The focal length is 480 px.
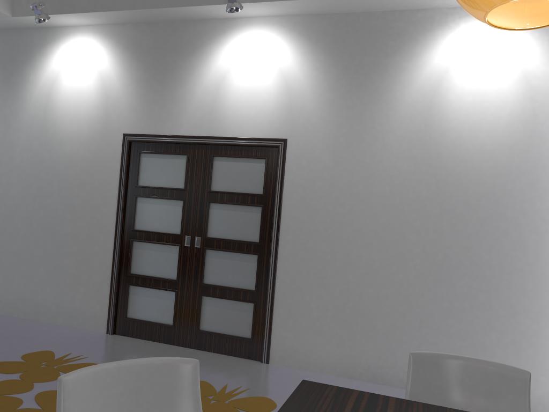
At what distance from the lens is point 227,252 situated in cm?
454

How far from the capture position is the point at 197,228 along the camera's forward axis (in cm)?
462

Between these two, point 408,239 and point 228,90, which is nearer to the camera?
point 408,239

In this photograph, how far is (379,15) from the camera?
13.6 feet

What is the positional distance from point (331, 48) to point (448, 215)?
5.86ft

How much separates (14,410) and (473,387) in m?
2.73

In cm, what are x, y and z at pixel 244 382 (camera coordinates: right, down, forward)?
(-24, 142, 383)

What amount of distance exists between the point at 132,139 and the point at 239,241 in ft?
5.11

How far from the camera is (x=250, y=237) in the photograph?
4.47 m

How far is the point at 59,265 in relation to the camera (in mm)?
5080

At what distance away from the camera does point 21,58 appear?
5336 mm

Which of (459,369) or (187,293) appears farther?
(187,293)

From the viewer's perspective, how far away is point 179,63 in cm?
472

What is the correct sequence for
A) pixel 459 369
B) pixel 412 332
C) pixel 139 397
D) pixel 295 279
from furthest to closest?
pixel 295 279 → pixel 412 332 → pixel 459 369 → pixel 139 397

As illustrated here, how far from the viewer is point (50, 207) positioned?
5.14 meters

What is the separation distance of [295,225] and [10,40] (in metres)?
3.93

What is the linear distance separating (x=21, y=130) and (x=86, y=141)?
889 mm

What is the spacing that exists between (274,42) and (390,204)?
1.84 meters

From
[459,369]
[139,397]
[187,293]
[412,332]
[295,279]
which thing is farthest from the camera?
[187,293]

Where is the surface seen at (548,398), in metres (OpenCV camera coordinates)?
(2.10, 1.48, 3.64)

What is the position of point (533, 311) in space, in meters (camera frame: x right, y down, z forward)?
(2.01, 0.82, 3.70)

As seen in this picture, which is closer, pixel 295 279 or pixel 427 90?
pixel 427 90

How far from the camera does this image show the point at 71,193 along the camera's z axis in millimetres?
5066
